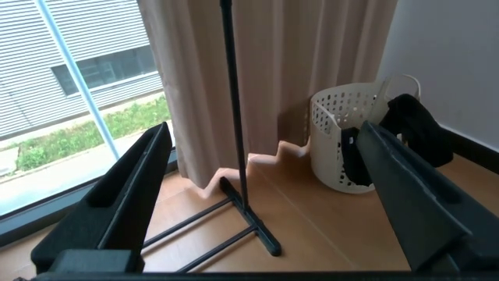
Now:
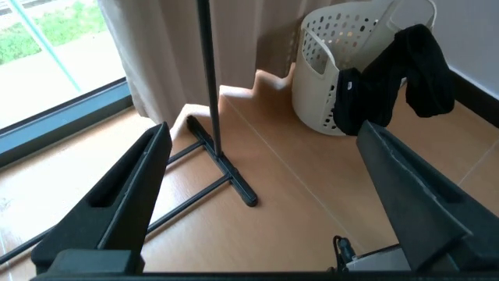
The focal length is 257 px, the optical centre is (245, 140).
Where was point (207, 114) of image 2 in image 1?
[237, 175]
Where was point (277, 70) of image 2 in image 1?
[296, 140]
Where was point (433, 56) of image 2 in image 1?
[423, 117]
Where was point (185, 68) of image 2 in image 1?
[220, 136]
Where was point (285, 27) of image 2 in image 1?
[299, 104]
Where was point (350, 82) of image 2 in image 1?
[351, 137]
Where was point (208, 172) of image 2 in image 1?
[235, 223]
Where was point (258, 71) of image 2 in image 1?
[281, 142]
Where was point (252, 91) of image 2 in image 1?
[275, 158]
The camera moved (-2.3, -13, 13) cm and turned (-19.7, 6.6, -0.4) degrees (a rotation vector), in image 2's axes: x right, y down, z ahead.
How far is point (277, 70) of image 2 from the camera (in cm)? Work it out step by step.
Same point in image 1: (296, 140)
Lens distortion: small
Without the rotation = (296, 140) rotated by (19.7, -6.6, 0.4) degrees = (268, 49)
Parallax in y = 49 - 70 = -21 px
Pixels from centre = 49 - 140 = -91 px
Depth = (focal length * move down - pixels from centre * move ahead) / parallax = (257 * (-13) - (-91) * 13) / (-21) = (-3341 - (-1183)) / (-21) = -2158 / (-21) = 102.8 cm
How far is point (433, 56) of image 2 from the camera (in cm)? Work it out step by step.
Same point in image 1: (423, 117)
Lens distortion: small
Without the rotation = (423, 117) rotated by (19.7, -6.6, 0.4) degrees = (396, 28)
Parallax in x = 396 - 433 = -37 px
Pixels from centre = 396 - 245 = 151 px
Depth = (focal length * move right - pixels from centre * move ahead) / parallax = (257 * (-2.3) - 151 * 13) / (-37) = (-591.1 - 1963) / (-37) = -2554.1 / (-37) = 69.0 cm
